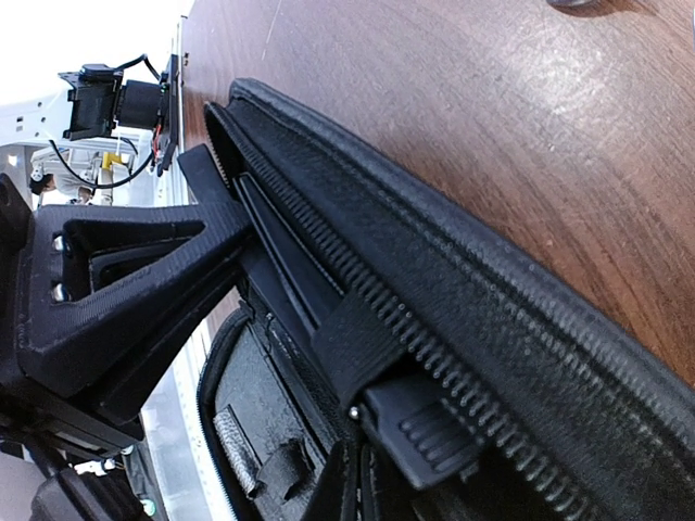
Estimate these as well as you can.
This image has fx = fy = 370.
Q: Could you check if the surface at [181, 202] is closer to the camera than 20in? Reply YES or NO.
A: YES
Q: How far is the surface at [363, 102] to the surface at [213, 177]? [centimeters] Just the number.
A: 6.2
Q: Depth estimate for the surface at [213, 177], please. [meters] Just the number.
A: 0.126
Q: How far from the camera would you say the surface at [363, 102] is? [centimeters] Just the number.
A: 12.9
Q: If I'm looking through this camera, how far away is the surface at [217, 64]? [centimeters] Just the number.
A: 27.5
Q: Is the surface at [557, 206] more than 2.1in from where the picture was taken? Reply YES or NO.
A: YES
